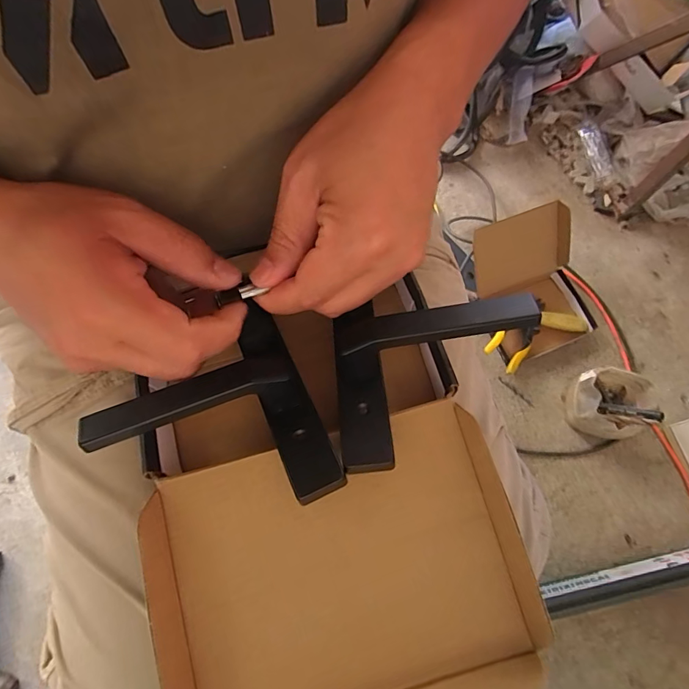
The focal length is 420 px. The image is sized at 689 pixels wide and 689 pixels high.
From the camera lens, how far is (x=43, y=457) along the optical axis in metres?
0.29

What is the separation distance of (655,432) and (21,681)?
1.18 metres

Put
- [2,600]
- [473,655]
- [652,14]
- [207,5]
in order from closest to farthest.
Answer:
[207,5] → [473,655] → [2,600] → [652,14]

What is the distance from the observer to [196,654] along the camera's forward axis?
229mm

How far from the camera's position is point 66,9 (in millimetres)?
183

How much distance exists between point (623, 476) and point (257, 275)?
0.83m

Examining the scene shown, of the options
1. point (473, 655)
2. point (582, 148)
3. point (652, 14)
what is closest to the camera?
point (473, 655)

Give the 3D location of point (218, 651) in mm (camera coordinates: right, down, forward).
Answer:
(-70, 169, 230)

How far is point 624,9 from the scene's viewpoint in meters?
1.03

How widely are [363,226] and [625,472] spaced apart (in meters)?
0.83

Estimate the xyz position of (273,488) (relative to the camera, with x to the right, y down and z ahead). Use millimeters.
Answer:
(-42, 86, 248)

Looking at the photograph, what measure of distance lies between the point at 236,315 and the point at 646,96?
1.13m

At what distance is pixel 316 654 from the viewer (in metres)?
0.23

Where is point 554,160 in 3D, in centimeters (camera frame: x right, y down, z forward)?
(50.2, -44.1, 99.8)

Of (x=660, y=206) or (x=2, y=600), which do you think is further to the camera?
(x=660, y=206)

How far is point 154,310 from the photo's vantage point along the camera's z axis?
0.20 meters

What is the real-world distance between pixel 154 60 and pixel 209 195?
73 millimetres

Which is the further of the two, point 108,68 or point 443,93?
point 443,93

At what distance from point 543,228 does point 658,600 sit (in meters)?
0.69

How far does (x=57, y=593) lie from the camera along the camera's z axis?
26.5 cm

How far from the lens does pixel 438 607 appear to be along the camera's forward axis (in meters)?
0.24

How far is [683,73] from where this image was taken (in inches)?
39.87

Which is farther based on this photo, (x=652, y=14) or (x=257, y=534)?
(x=652, y=14)
